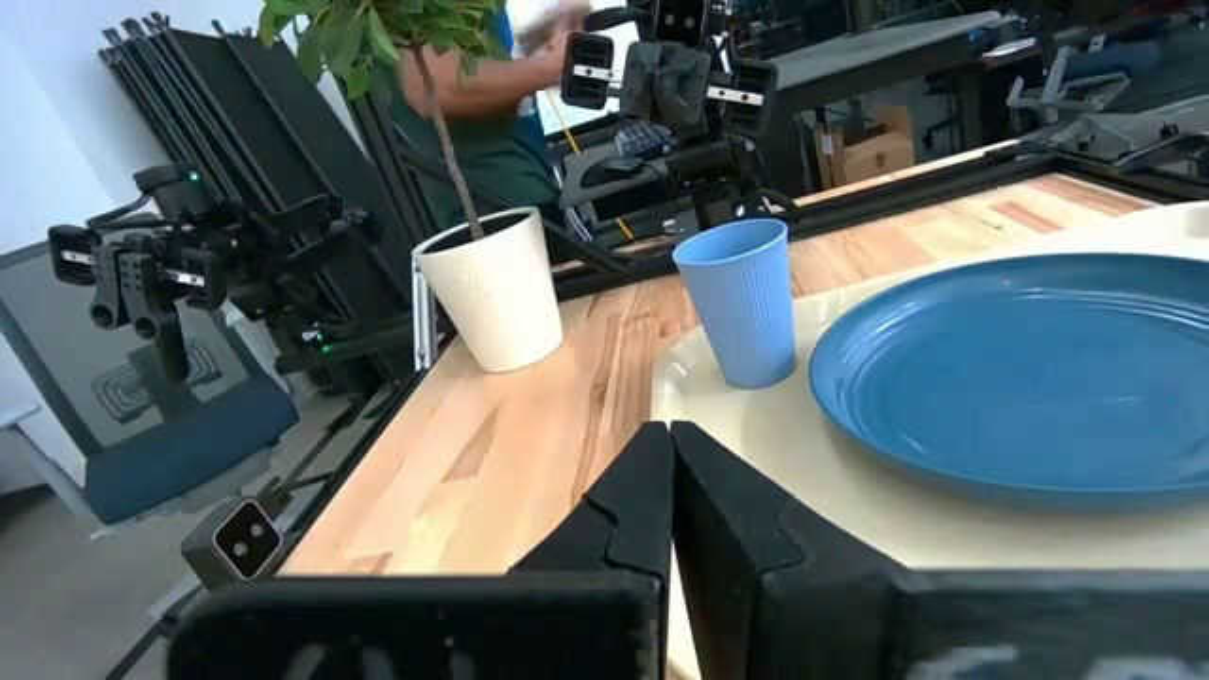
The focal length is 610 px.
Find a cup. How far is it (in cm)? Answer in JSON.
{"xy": [732, 261], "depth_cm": 40.4}
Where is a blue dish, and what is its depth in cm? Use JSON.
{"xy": [1013, 374], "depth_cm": 37.6}
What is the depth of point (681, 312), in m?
0.637
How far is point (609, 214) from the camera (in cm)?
111.0
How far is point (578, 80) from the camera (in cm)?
55.0
